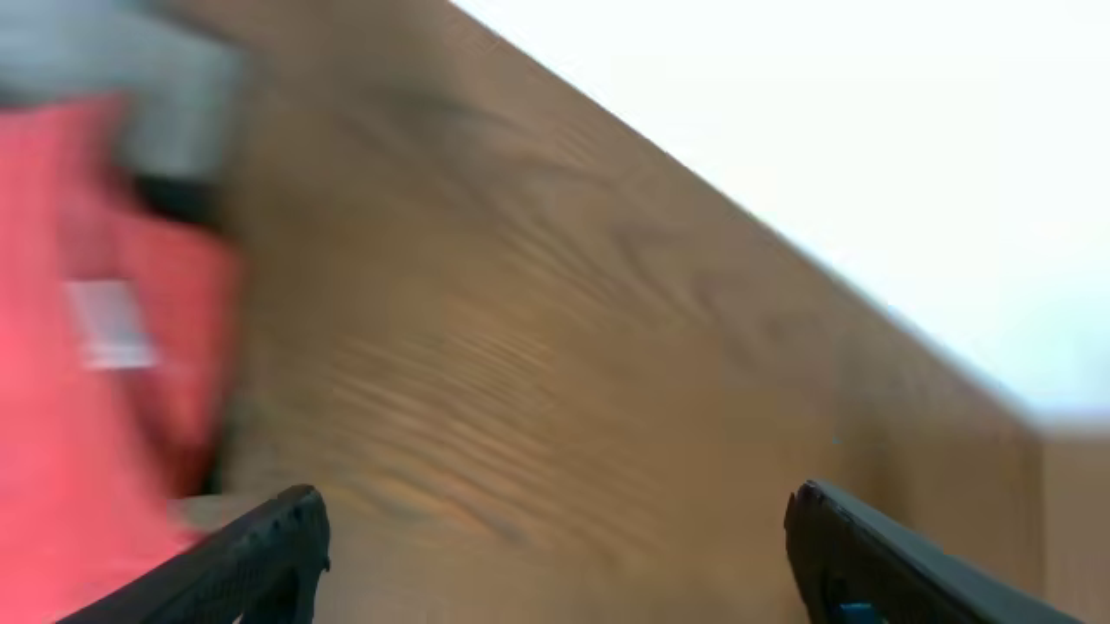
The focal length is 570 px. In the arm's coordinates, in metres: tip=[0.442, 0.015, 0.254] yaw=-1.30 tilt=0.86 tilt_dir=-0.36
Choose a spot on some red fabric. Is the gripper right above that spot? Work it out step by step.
Red fabric: pixel (78, 539)
Spot straight below the gripper: (281, 451)
Gap right in the image ≈ -0.075 m
Gap up in the image ≈ -0.025 m
Image right, in the arm's axes = (cos(yaw), sin(yaw)) = (cos(-1.30), sin(-1.30)) = (0.267, -0.964)
Image up, in the arm's axes = (-sin(yaw), cos(yaw)) = (0.964, 0.267)
Move = gap right * image right + gap up * image up = -0.075 * (0.267, -0.964) + (-0.025) * (0.964, 0.267) = (-0.044, 0.066) m
Target = tip + move = (0.442, 0.015) + (-0.044, 0.066) = (0.398, 0.081) m
Length of the move = sqrt((-0.044)^2 + 0.066^2) = 0.079 m
Lined up (within 0.02 m)? 0.079 >= 0.02, so no
